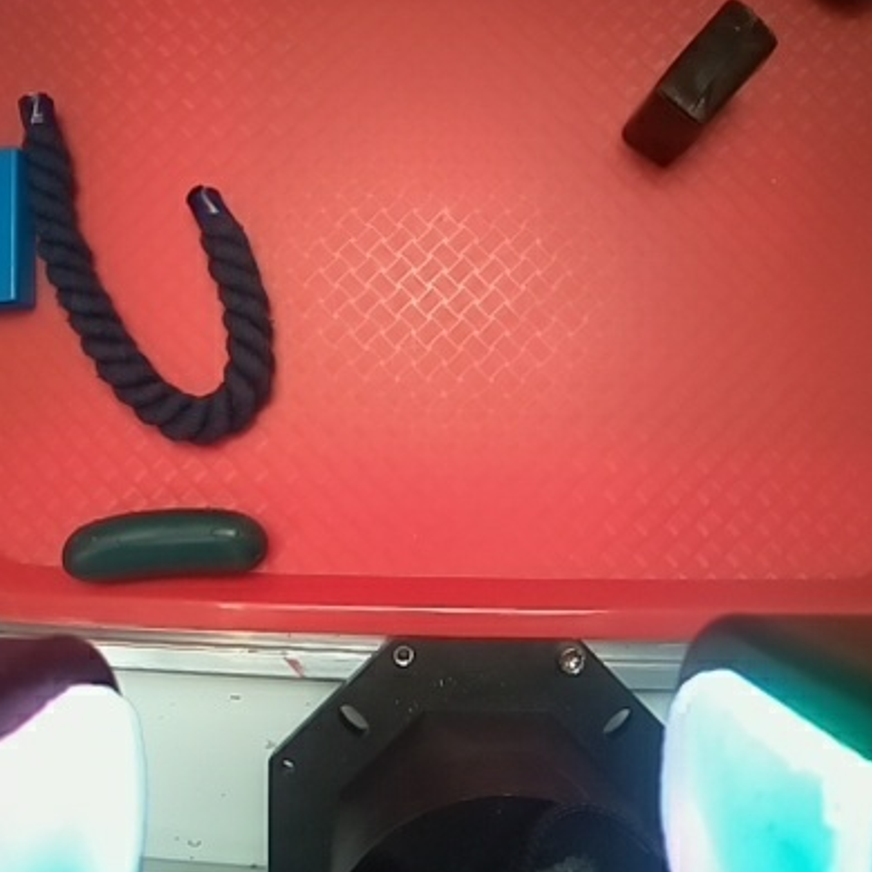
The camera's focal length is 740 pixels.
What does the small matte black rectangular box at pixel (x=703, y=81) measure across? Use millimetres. around 22 mm
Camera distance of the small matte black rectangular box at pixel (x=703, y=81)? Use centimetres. around 24.4 cm
